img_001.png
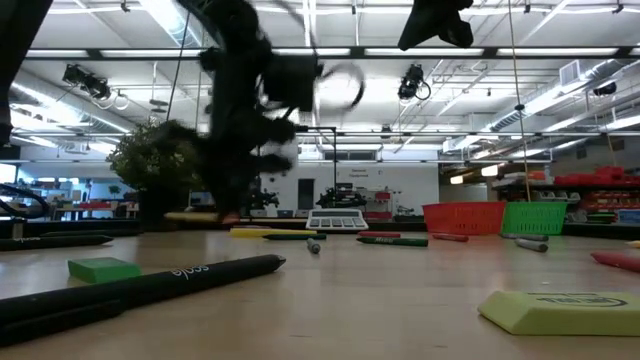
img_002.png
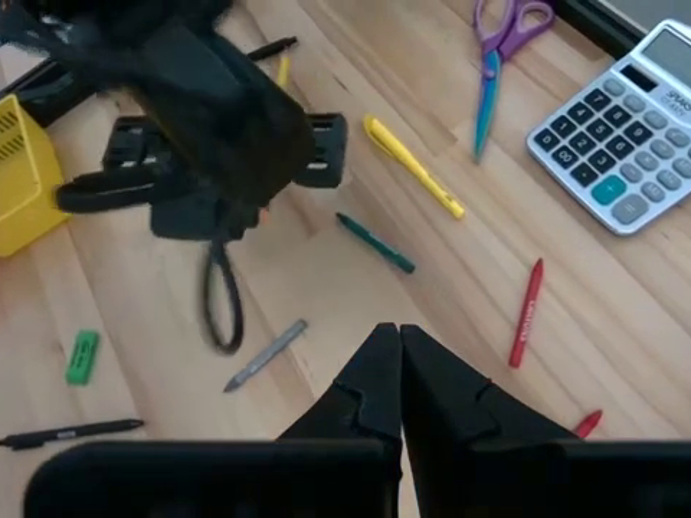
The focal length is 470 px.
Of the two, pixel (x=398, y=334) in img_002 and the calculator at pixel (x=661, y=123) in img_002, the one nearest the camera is pixel (x=398, y=334) in img_002.
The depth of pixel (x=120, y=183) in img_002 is 284mm.
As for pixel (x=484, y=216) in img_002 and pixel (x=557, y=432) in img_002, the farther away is pixel (x=484, y=216) in img_002.
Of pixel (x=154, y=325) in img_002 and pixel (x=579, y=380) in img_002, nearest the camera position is pixel (x=579, y=380) in img_002.
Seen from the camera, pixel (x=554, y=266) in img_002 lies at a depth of 361mm.
